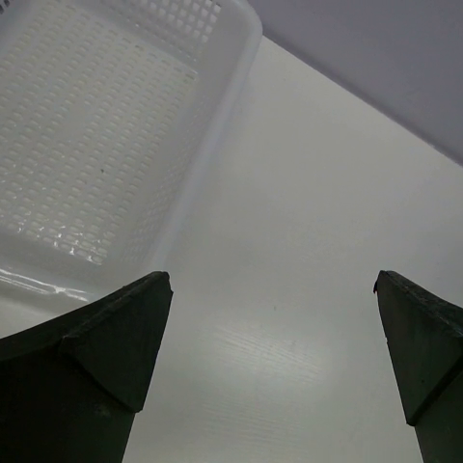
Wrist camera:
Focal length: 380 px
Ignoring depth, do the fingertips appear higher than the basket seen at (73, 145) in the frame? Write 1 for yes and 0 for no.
0
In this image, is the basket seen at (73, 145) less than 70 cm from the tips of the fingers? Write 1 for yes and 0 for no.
1
